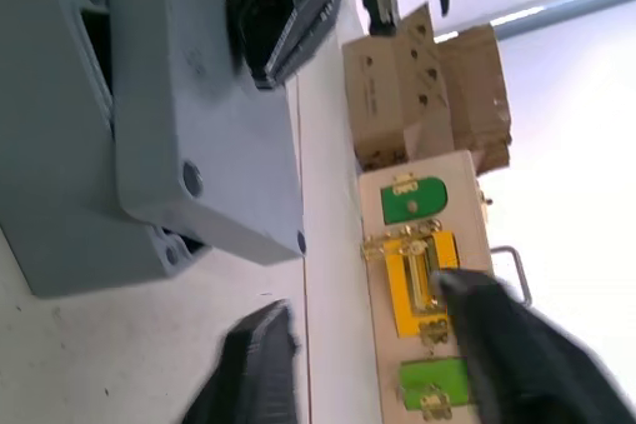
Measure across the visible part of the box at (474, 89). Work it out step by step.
Actual size ≈ 20.1 cm
Endpoints: (464, 32), (489, 169)
Size in the image = √((489 − 464)² + (169 − 32)²) = 139 px
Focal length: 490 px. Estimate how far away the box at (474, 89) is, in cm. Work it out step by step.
Distance = focal length × actual size / size in the image = 490 × 20.1 / 139 = 70.9 cm
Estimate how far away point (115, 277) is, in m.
0.113
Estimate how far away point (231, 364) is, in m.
0.078
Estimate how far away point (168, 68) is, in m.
0.101
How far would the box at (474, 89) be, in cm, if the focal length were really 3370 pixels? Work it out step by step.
Distance = focal length × actual size / size in the image = 3370 × 20.1 / 139 = 487.3 cm
